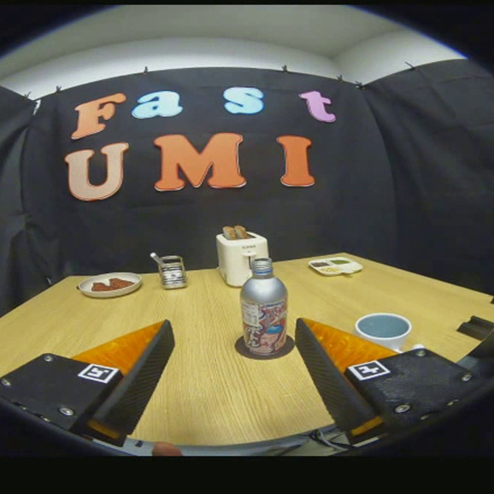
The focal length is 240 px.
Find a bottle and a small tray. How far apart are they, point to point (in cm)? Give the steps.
Bottle: at (264, 308), depth: about 31.3 cm
Small tray: at (335, 265), depth: about 73.9 cm
Gap in the image plane: about 30.8 cm
Depth gap = 73.9 - 31.3 = 42.6 cm
Distance = sqrt(gap in the image plane^2 + depth gap^2) = sqrt(30.8^2 + 42.6^2) = 52.6 cm
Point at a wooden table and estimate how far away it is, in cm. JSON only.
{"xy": [206, 394], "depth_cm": 24.6}
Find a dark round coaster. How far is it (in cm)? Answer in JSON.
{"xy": [244, 352], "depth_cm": 33.8}
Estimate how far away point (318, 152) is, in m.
0.899
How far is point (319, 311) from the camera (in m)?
0.452
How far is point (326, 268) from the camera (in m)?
0.728
